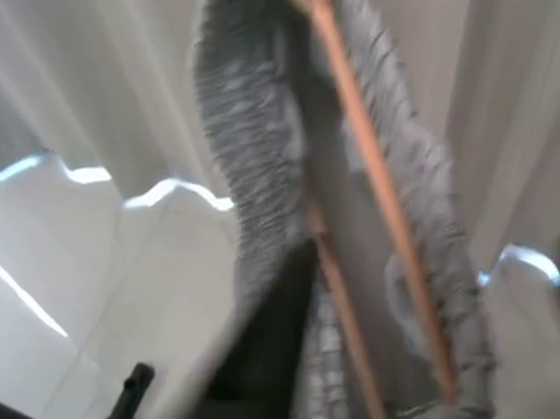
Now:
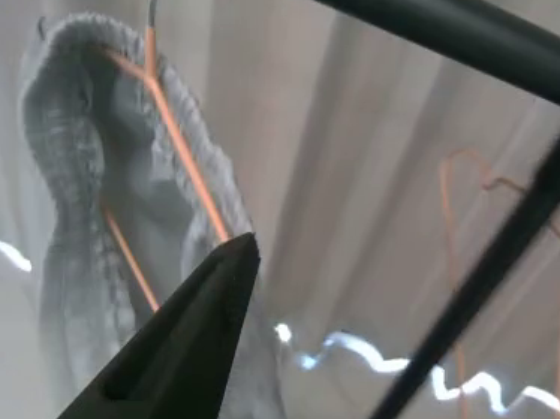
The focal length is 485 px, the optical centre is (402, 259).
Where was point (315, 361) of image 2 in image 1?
[489, 277]
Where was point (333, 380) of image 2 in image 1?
[510, 296]
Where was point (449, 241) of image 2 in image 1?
out of view
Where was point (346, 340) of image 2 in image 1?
[520, 253]
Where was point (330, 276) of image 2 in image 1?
[502, 189]
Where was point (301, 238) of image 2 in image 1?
[468, 151]
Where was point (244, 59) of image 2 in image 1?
out of view
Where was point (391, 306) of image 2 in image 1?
out of view
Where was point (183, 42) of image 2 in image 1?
out of view
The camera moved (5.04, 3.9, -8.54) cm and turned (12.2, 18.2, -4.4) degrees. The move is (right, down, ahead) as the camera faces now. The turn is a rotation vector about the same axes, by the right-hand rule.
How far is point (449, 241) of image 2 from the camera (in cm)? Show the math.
In image 1: out of view, so can't triangulate
Depth ≈ 111.3 cm
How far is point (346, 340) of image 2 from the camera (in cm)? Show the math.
In image 1: (520, 253)
Lens distortion: small
Corrected for the turn = (520, 253) rotated by (-12.2, -18.2, 4.4) degrees = (360, 360)
Shift in y = 360 - 340 = 20 px
Pixels from centre = 360 - 259 = 101 px
Depth = (focal length * move down - pixels from centre * move ahead) / shift = (485 * 3.9 - 101 * (-8.54)) / 20 = (1891.5 - (-862.54)) / 20 = 2754.04 / 20 = 137.7 cm
